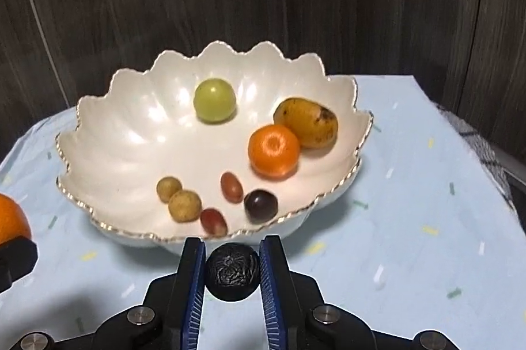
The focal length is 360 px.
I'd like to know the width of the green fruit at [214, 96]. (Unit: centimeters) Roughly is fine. 5
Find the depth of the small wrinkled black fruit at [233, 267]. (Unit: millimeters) 108
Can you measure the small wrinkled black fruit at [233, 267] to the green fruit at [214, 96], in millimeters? 283
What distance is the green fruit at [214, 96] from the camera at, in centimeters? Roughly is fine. 37
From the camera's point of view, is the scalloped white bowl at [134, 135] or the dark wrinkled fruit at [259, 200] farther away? scalloped white bowl
